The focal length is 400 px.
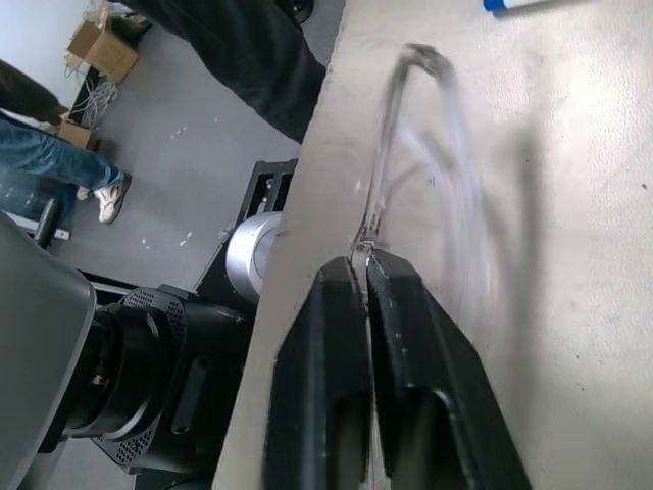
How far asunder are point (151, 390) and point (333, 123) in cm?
19.3

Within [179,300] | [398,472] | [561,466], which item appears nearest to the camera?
[398,472]

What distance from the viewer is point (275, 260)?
0.537ft

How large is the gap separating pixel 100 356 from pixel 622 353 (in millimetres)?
231

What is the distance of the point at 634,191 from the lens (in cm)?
10.1

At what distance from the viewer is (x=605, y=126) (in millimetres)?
110

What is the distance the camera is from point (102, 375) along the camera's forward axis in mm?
219

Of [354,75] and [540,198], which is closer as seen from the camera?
[540,198]

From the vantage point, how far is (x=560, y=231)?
108mm

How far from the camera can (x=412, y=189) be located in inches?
5.32

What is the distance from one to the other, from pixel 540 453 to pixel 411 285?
57 millimetres

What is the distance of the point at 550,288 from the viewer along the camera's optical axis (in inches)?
4.12

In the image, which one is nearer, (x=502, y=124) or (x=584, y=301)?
(x=584, y=301)

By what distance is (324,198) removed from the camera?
6.30 inches

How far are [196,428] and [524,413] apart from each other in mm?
230

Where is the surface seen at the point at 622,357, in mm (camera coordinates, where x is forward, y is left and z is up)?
(92, -68, -26)

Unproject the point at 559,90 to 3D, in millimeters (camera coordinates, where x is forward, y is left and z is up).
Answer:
(120, -70, 46)

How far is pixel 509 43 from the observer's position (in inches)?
5.32

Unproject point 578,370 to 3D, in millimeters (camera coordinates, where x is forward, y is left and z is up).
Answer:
(96, -61, -30)

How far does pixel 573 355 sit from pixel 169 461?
25.0 centimetres

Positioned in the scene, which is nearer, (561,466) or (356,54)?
(561,466)

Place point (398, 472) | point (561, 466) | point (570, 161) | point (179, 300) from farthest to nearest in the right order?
point (179, 300) → point (570, 161) → point (561, 466) → point (398, 472)

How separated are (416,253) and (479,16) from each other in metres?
0.09
